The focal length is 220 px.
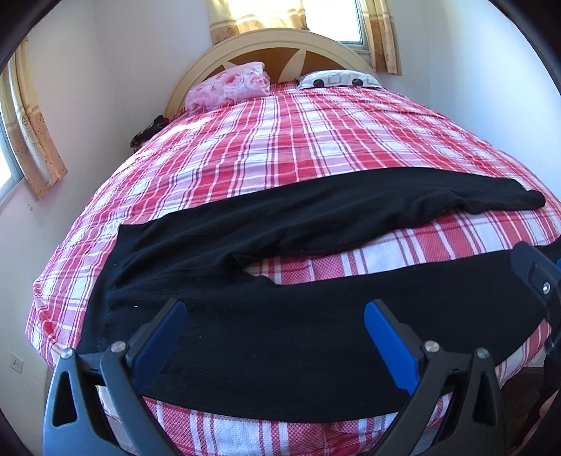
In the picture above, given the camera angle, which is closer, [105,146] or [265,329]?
[265,329]

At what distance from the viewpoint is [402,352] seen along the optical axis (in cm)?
6.6

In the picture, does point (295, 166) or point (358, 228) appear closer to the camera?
point (358, 228)

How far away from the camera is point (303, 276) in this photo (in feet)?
0.756

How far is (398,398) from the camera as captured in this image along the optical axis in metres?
0.114

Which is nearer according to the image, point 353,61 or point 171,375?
point 171,375

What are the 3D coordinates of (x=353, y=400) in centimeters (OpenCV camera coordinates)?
(6.2, 12.7, 12.5)

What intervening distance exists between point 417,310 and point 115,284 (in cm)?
37.4

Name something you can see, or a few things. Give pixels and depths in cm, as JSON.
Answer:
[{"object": "white patterned pillow", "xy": [337, 79], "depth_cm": 109.3}, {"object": "pink floral pillow", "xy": [228, 86], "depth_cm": 103.3}]

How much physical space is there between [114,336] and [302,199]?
0.319 metres

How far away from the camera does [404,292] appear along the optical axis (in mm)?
169

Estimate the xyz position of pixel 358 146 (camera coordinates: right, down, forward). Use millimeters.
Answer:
(191, -208, 427)

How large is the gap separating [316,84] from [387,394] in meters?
1.527

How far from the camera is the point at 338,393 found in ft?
0.434

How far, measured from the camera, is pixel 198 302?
0.686ft

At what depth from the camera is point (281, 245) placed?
237 millimetres

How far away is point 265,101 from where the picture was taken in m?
0.957

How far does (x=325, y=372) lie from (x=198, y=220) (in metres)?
0.273
